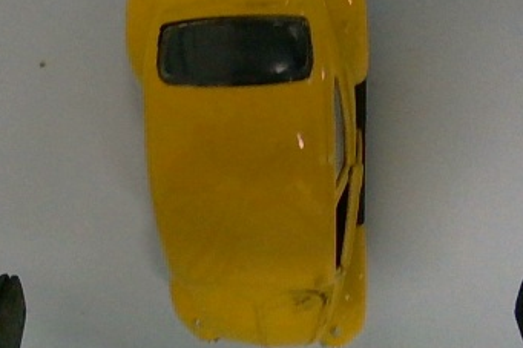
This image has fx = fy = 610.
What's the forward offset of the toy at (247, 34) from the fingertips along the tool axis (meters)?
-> 0.017 meters
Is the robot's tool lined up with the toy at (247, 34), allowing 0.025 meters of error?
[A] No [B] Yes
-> A
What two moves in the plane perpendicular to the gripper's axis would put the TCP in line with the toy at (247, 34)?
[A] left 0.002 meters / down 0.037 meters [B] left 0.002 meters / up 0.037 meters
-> B
